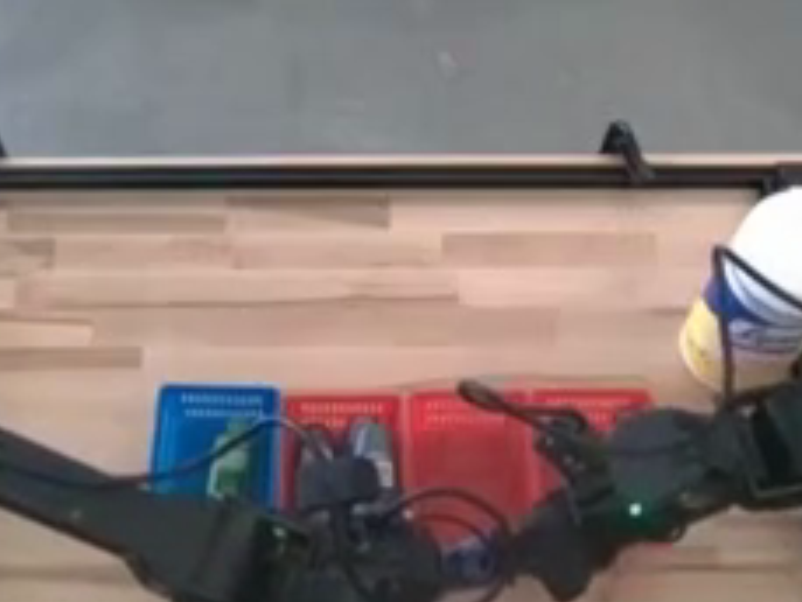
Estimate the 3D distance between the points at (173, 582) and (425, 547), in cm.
18.5
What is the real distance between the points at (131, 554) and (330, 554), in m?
0.157
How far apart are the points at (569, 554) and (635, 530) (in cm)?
7.2
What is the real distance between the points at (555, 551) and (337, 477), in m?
0.172
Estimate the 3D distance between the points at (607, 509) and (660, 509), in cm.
3.6
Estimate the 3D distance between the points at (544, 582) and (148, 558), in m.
0.267
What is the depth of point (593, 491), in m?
0.794
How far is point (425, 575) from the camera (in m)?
0.757
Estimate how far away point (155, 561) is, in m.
0.667
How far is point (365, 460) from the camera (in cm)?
82.8
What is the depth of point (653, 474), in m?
0.705
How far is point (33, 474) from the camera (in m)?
0.664
